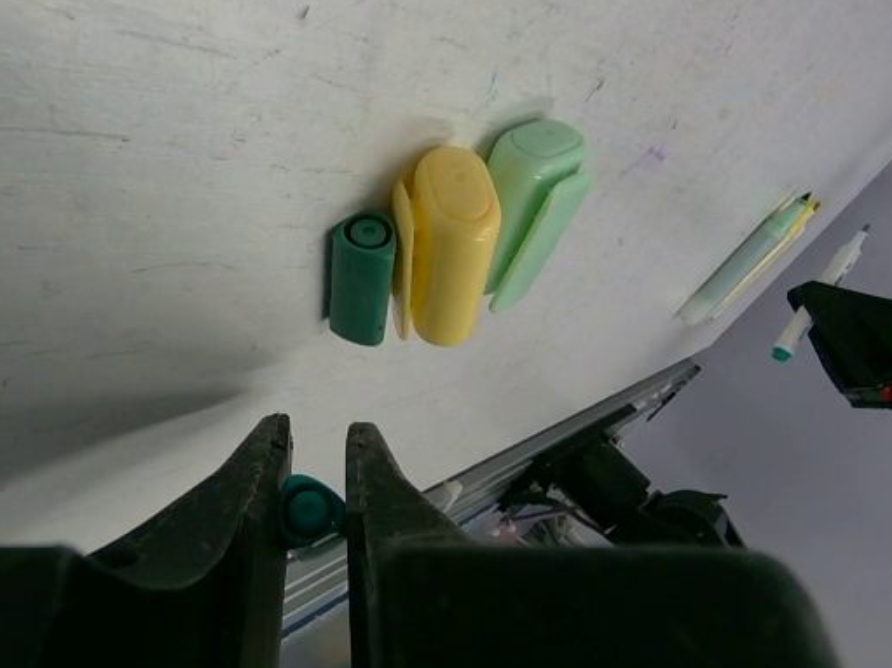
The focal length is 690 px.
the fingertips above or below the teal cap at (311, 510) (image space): Above
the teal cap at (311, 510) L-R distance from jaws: Left by 0.1cm
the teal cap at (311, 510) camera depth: 12.9cm
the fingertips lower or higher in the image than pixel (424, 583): Higher
